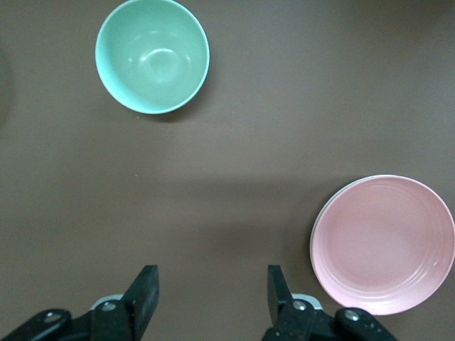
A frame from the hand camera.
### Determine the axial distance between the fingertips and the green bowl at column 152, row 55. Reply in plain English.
About 217 mm, forward only.

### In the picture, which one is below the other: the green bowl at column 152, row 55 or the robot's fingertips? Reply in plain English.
In the picture, the robot's fingertips are below the green bowl at column 152, row 55.

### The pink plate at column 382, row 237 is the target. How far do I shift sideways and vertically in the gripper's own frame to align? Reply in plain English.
Aligning the claw with the pink plate at column 382, row 237 in the tool frame takes 232 mm to the right and 51 mm down.

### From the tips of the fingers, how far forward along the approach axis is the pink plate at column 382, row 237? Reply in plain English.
Around 229 mm to go.

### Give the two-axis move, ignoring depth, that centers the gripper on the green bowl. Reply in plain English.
92 mm to the left and 201 mm up to line up with the green bowl.

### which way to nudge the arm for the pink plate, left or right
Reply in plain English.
right

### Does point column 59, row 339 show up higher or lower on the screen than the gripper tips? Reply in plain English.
In the picture, point column 59, row 339 appears lower than the gripper tips.

